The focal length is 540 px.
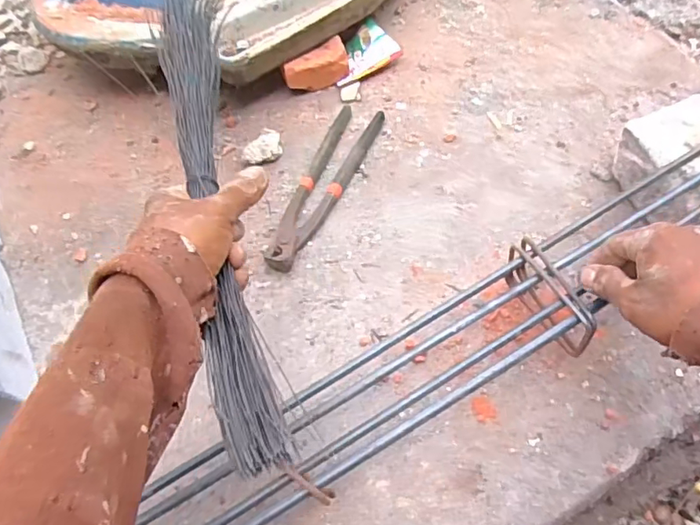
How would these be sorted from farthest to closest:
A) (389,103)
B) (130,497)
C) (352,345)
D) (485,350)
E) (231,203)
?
1. (389,103)
2. (352,345)
3. (485,350)
4. (231,203)
5. (130,497)

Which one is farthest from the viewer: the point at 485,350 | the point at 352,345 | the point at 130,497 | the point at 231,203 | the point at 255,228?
the point at 255,228

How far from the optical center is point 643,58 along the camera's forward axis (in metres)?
0.628

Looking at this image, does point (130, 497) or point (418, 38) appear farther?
point (418, 38)

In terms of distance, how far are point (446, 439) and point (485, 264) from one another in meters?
0.169

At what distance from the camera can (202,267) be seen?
0.310 metres

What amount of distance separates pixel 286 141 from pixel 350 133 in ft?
0.246

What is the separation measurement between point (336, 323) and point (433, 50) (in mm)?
394

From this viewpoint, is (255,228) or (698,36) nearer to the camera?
(255,228)

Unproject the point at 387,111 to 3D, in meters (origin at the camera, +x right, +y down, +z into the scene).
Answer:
(0.045, -0.179, 0.642)

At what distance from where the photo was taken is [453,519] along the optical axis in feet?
1.330

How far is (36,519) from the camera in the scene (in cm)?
22.3

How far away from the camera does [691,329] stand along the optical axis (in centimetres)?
29.0

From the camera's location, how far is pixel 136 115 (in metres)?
0.697

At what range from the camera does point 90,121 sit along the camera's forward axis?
708mm

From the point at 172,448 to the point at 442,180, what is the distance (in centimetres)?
36.4

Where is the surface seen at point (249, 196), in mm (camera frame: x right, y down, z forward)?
(-65, -43, 366)

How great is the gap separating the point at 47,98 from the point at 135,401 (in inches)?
23.73

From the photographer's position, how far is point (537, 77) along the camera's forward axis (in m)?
0.637

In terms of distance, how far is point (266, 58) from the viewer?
2.031 feet

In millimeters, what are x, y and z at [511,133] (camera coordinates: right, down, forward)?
(181, -145, 596)

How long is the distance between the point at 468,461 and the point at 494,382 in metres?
0.069
